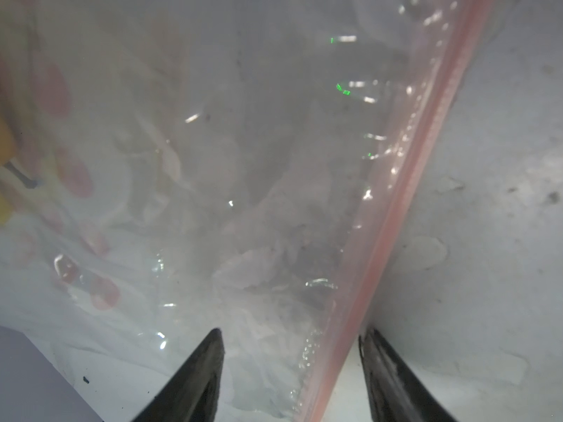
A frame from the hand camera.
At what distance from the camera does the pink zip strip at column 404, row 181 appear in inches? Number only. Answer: 2.8
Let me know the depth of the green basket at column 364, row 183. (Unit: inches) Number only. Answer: not in frame
